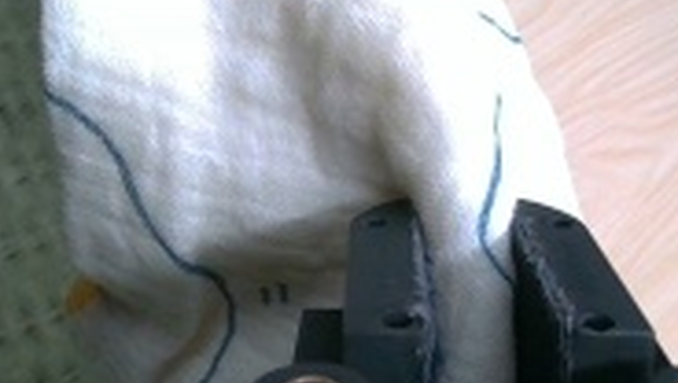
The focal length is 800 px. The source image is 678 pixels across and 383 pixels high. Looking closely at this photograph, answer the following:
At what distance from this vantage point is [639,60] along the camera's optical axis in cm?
53.6

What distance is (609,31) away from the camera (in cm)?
53.4

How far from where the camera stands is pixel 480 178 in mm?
87

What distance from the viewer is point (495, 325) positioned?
87mm

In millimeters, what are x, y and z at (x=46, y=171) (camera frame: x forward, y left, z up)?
(281, 100, 7)

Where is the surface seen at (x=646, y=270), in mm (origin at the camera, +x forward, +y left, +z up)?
(430, -170, -44)

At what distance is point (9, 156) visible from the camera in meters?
0.278

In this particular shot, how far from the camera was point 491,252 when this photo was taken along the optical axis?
0.087m

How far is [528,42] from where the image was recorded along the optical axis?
1.569 feet

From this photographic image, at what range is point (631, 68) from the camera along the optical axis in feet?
1.728

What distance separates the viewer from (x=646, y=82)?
527 mm

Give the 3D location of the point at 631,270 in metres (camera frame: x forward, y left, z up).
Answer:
(0.424, -0.160, -0.043)

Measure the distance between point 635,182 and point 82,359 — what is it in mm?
336
